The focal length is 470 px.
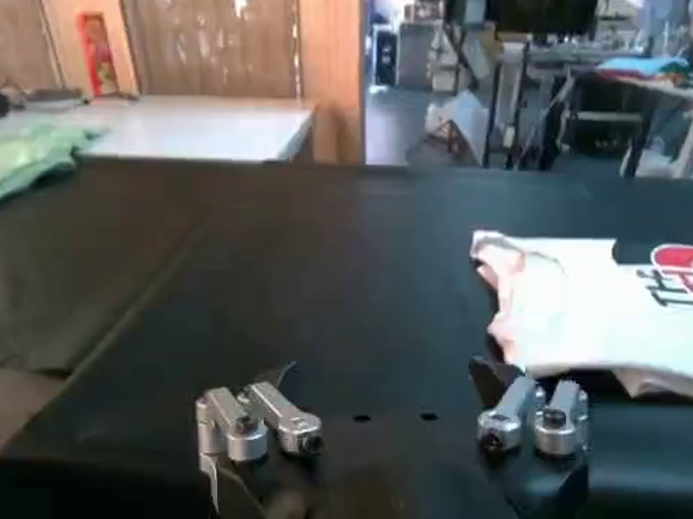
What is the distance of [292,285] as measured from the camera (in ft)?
1.479

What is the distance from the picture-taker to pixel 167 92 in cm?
148.1

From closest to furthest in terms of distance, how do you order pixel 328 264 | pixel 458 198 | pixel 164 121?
pixel 328 264 < pixel 458 198 < pixel 164 121

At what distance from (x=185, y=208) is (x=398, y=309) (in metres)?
0.355

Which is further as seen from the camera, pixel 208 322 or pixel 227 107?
pixel 227 107

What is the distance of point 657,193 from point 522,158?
6.792ft

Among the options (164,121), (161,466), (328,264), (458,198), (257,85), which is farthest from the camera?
(257,85)

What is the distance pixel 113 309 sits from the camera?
1.382 feet

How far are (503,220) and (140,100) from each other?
1097mm

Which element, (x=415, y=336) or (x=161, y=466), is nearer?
(x=161, y=466)

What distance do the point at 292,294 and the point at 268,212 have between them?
20.2 cm

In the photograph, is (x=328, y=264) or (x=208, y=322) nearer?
(x=208, y=322)

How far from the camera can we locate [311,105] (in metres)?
1.232

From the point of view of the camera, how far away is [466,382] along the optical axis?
33.0 centimetres

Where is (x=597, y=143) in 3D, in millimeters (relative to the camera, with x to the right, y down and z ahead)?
(2262, -1048, 4095)

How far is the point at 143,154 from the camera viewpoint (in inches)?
33.23

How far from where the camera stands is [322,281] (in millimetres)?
458

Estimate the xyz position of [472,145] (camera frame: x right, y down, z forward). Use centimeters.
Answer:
(93.8, -84.6, 344.1)

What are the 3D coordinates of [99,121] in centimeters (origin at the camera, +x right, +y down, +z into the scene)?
(-54.6, -30.5, 104.7)

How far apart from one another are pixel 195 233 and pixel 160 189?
0.572 feet

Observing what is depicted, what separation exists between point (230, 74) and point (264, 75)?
105mm

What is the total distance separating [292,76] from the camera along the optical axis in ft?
4.959

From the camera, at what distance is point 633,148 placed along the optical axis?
7.965ft
